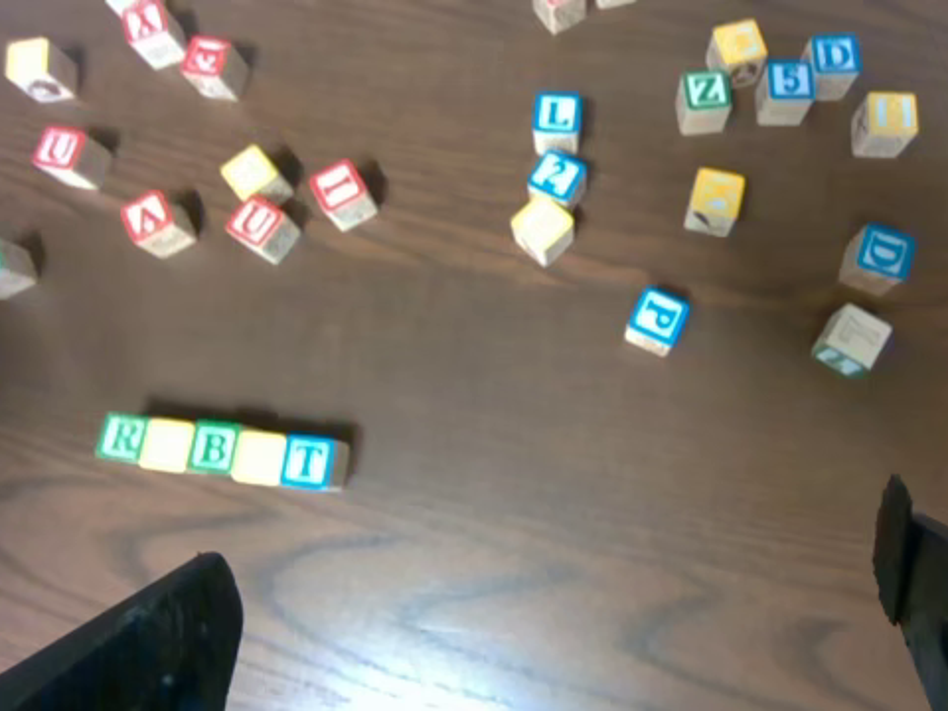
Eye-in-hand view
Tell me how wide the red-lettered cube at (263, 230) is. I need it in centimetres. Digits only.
3.9
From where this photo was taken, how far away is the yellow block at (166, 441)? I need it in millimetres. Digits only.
393
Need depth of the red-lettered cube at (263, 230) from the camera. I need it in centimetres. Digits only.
42.2
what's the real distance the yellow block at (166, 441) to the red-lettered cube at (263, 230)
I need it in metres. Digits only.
0.147
